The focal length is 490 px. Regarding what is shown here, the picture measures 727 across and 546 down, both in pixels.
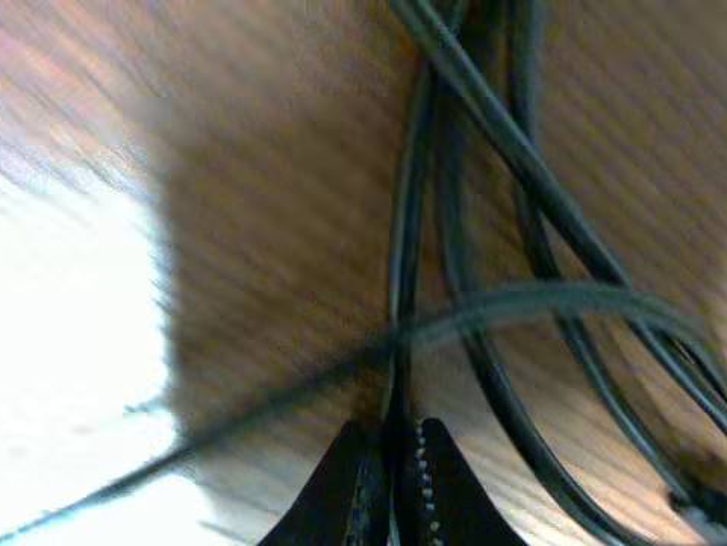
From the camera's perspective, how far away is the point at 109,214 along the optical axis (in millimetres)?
78

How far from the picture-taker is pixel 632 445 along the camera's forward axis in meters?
0.107

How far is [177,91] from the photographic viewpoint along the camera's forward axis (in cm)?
7.4

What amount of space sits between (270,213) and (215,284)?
0.049 ft

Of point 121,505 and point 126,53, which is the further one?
point 121,505

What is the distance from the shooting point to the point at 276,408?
0.299ft

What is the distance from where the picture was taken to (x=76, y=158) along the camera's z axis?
75mm

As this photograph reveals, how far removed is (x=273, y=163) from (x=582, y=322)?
6.6 centimetres

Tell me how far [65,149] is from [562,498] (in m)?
0.117

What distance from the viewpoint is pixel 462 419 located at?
9.7 cm

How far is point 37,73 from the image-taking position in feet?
0.232

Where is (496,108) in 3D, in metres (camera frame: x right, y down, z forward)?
(0.022, -0.027, 0.079)

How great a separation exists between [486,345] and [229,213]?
5.2cm

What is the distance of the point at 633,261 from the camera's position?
9.4cm

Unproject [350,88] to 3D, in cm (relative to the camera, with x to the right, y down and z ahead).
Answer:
(-0.2, -2.9, 7.7)
